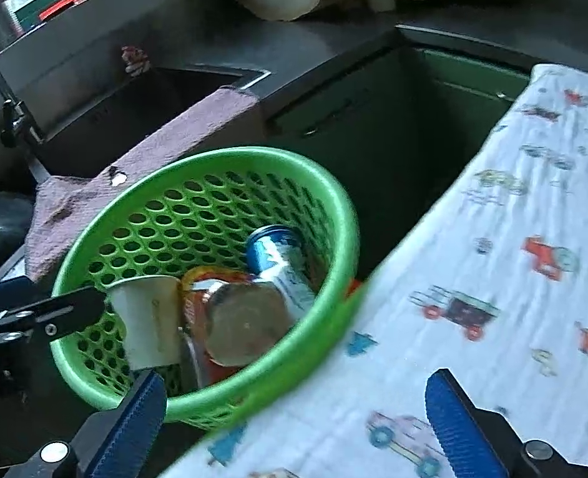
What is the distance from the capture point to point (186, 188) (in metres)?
0.40

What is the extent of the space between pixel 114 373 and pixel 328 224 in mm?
230

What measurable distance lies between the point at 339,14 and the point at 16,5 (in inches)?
31.83

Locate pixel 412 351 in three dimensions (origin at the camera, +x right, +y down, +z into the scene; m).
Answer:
(0.071, 0.066, 0.213)

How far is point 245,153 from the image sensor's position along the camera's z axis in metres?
0.37

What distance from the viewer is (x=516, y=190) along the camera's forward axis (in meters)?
0.28

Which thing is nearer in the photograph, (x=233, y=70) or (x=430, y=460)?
(x=430, y=460)

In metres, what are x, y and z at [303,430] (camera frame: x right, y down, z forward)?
(0.005, 0.106, 0.195)

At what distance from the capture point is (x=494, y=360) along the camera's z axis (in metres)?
0.20

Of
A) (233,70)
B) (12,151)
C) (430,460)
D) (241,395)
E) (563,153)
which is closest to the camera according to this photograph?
(430,460)

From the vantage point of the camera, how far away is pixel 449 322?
0.22 m

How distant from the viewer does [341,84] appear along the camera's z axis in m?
0.62

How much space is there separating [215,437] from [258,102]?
43.1 cm

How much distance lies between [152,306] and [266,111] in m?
0.32

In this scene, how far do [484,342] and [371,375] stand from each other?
0.07 m

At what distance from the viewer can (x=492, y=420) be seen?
0.08 meters

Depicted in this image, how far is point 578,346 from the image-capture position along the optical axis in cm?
18.4

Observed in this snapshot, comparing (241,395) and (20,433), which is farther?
(20,433)

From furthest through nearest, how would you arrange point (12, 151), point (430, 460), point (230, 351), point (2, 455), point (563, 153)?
point (12, 151)
point (2, 455)
point (563, 153)
point (230, 351)
point (430, 460)

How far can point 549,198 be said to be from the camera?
267mm

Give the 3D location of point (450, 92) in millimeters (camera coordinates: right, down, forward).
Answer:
(303, -293, 672)

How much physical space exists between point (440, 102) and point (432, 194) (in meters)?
0.25
